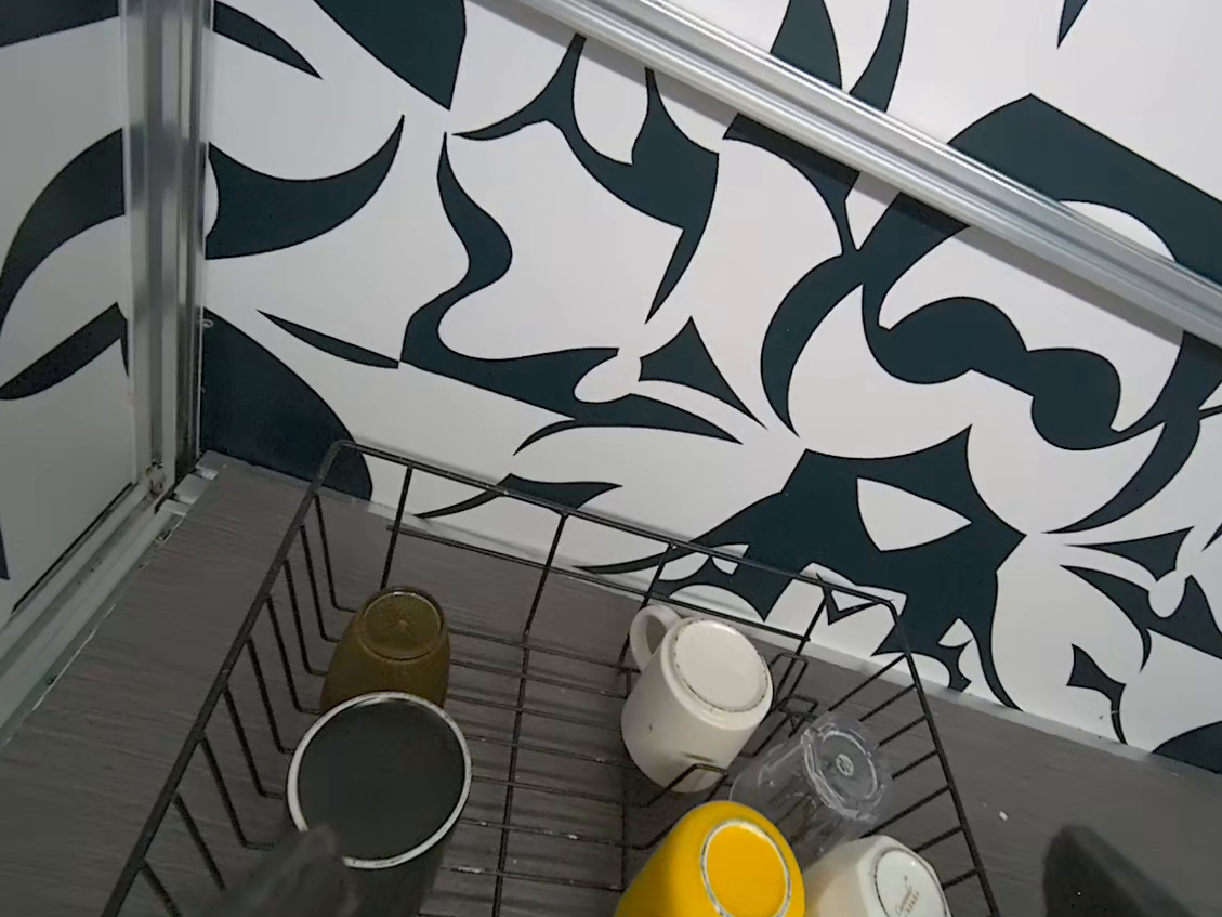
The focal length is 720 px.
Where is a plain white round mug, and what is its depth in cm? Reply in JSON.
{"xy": [705, 689], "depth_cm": 46.6}
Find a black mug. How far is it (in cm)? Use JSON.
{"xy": [380, 765], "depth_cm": 34.5}
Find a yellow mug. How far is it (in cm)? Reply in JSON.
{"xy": [711, 905], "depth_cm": 34.8}
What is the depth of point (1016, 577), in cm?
71.1
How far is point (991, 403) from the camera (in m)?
0.600
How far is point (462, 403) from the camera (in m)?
0.589
